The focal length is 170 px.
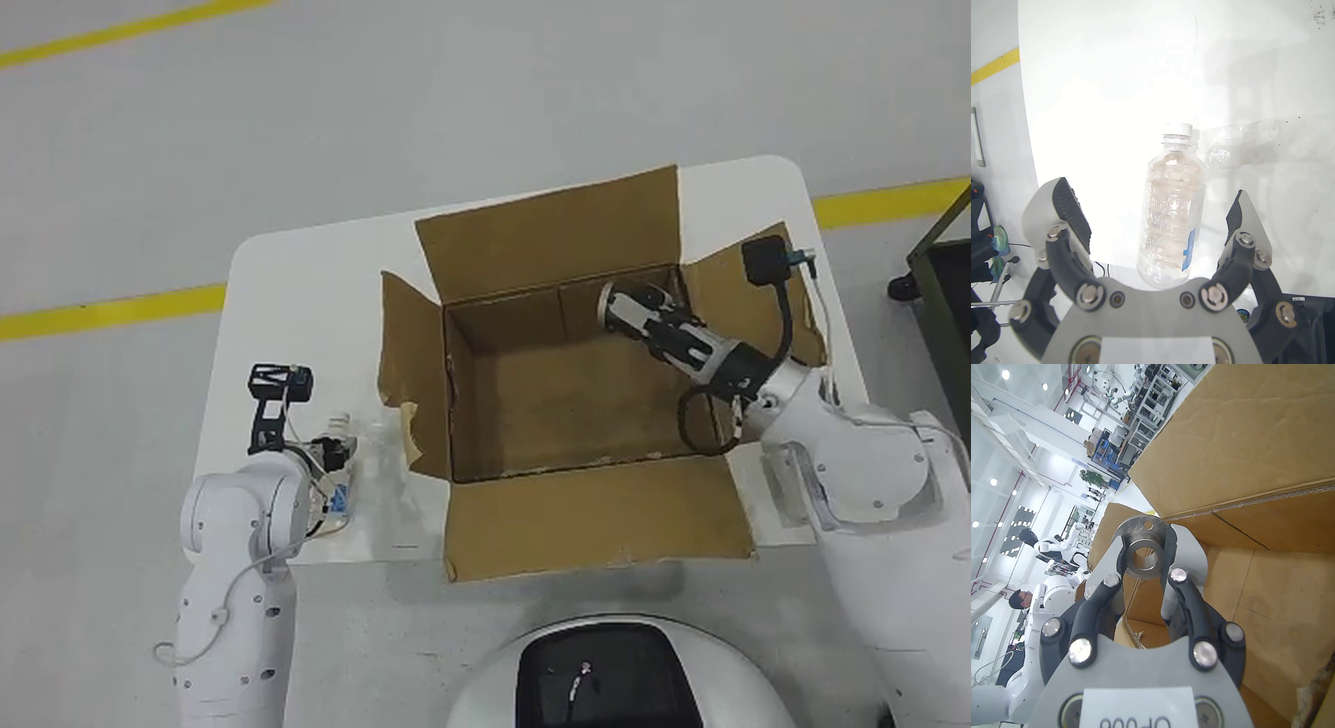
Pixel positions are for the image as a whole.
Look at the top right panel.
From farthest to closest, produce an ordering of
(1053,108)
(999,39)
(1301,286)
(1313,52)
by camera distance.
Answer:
(999,39), (1053,108), (1301,286), (1313,52)

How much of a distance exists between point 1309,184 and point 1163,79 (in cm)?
20.1

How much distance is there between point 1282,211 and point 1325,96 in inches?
4.95

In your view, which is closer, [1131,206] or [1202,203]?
[1202,203]

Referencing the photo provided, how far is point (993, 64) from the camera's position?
1.069 meters

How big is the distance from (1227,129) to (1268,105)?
4.6cm

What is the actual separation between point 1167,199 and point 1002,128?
1.522m

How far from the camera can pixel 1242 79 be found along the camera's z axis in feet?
0.558

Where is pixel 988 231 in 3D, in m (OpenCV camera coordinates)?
(-1.439, 0.437, 1.347)

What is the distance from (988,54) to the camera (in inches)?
42.14

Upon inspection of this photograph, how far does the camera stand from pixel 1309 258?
7.16 inches

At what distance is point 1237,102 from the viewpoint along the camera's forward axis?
176 millimetres

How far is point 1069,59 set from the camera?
0.741 ft

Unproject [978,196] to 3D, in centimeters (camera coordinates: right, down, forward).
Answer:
(-149.9, 11.9, 132.8)

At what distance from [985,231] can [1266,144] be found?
78.91 inches

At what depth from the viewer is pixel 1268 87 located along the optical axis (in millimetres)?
164

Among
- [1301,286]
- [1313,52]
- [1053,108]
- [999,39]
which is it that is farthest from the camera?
[999,39]

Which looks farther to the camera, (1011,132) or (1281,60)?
(1011,132)

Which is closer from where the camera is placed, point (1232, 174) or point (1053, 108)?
point (1232, 174)

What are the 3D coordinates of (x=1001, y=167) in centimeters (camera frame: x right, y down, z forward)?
(-118.9, -11.3, 123.7)

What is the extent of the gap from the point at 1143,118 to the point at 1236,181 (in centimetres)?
13.8

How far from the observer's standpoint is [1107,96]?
0.220m

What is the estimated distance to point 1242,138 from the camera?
181 mm
